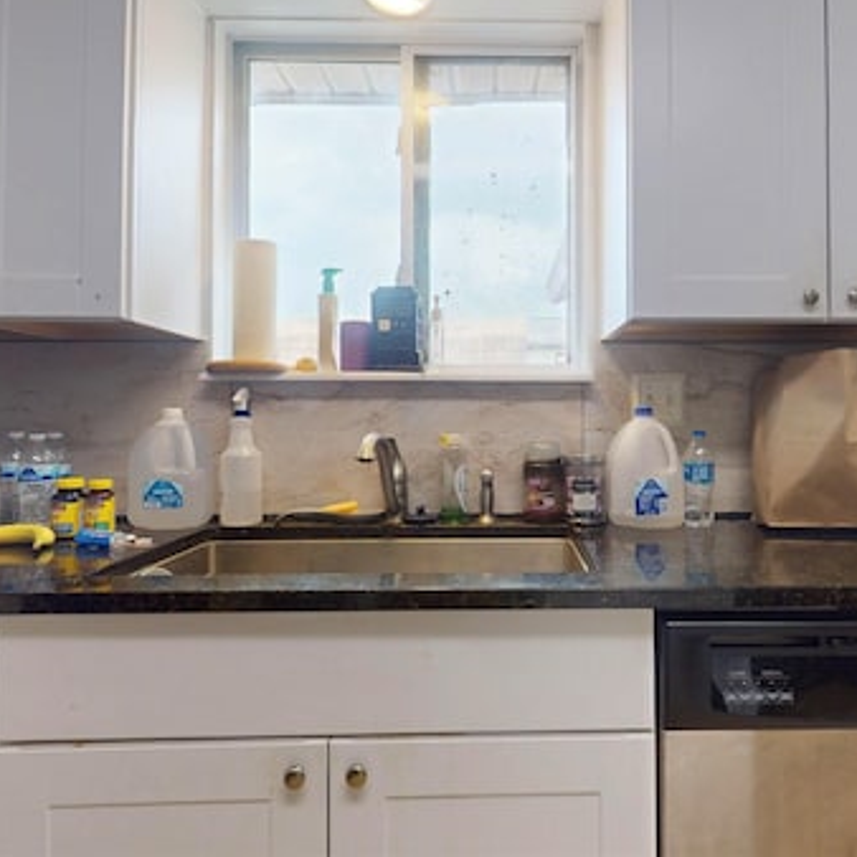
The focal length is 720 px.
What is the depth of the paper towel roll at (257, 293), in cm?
168.1
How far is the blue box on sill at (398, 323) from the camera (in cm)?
169.7
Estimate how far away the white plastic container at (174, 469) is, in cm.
152.7
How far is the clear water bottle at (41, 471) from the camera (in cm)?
151.0
